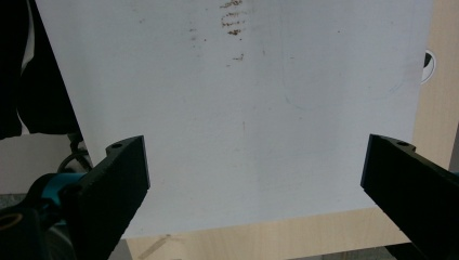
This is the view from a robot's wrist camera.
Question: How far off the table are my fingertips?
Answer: The drop is 23.0 centimetres.

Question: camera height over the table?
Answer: The camera is at 33.3 centimetres.

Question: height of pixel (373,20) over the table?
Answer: Its height is 0.0 centimetres.

